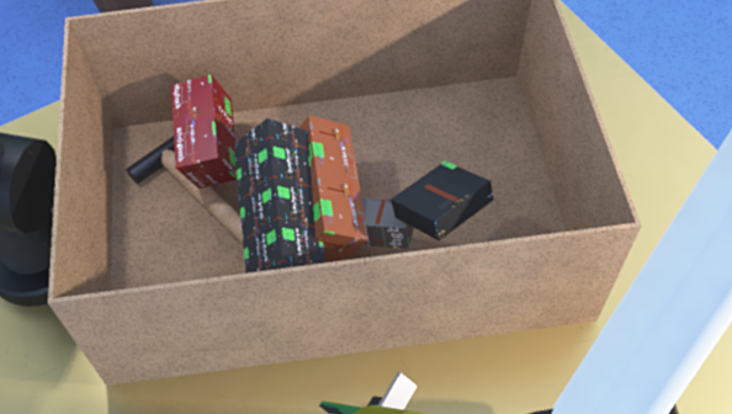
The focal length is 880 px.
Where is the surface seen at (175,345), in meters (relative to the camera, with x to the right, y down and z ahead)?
(-0.215, 0.156, 0.984)

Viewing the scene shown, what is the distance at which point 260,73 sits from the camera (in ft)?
3.972

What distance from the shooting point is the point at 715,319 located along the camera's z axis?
46.9 cm

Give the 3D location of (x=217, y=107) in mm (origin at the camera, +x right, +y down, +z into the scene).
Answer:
(-193, -129, 1135)

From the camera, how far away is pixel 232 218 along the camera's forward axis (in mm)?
1142

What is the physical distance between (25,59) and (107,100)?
1.211 metres

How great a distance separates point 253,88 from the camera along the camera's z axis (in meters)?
1.234

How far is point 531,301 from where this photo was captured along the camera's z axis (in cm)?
101.5

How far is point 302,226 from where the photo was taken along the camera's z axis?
1037mm

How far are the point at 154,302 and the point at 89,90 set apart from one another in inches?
14.97

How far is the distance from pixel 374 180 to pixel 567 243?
0.357 meters

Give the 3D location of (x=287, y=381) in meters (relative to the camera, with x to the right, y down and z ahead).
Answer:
(-0.094, 0.208, 1.049)

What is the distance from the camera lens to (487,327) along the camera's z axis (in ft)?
3.470

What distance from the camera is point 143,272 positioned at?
1.129 meters

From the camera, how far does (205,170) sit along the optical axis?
3.678 ft
